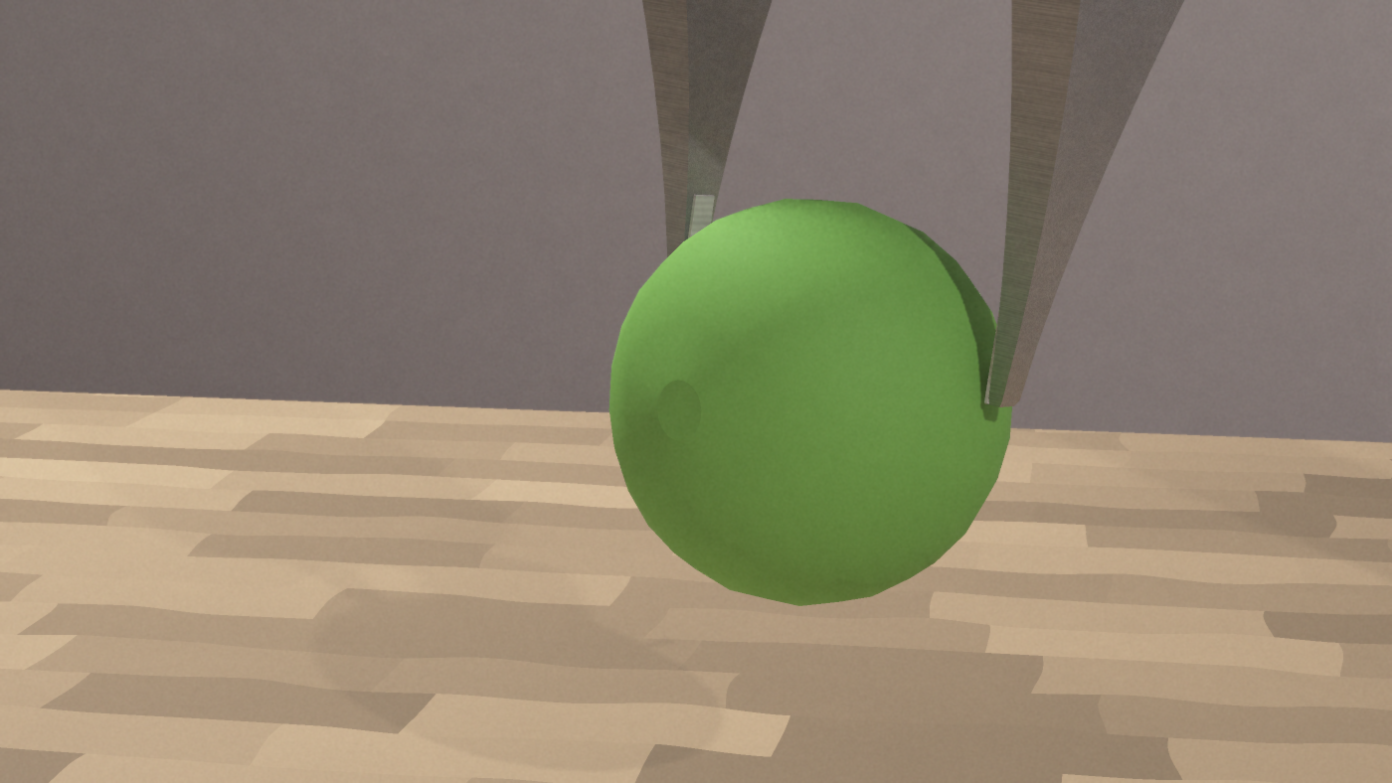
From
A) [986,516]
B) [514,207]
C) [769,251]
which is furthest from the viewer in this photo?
[514,207]

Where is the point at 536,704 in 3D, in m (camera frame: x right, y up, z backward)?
(-0.037, -0.073, -0.565)

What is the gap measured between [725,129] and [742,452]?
0.085 metres

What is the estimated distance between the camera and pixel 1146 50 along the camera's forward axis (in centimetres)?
42.1

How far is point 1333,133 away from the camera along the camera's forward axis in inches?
113.43

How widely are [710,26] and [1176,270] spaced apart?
259.2cm

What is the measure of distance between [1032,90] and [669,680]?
217mm

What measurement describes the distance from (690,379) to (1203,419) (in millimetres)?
2661

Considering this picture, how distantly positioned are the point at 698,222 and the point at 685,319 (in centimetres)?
5.2

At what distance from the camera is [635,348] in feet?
1.458

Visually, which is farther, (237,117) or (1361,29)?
(237,117)

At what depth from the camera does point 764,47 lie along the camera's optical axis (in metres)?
3.184

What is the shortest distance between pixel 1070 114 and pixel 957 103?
2.701 metres

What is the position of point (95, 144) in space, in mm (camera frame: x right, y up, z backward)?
(-920, 379, -3700)

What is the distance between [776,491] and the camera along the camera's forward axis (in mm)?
426

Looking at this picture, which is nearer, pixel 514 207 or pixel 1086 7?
pixel 1086 7

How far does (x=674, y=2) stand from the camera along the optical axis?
47.0cm

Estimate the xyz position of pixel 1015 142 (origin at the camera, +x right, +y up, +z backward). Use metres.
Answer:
(0.056, 0.043, -0.419)

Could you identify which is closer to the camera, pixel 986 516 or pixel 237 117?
pixel 986 516

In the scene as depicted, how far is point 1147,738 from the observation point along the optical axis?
0.543 meters

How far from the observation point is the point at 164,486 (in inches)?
30.36

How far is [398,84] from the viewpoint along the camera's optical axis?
11.294ft

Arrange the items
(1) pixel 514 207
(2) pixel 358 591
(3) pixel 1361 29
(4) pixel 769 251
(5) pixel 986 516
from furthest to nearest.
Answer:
(1) pixel 514 207 → (3) pixel 1361 29 → (5) pixel 986 516 → (2) pixel 358 591 → (4) pixel 769 251
